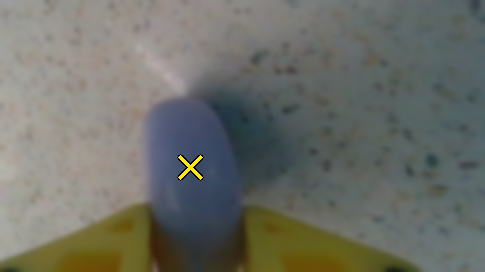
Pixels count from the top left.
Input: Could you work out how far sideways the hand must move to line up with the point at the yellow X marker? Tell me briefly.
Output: 0.2cm to the left or so.
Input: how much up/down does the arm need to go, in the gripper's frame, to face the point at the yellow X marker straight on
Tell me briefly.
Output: Roughly 1.8cm up.
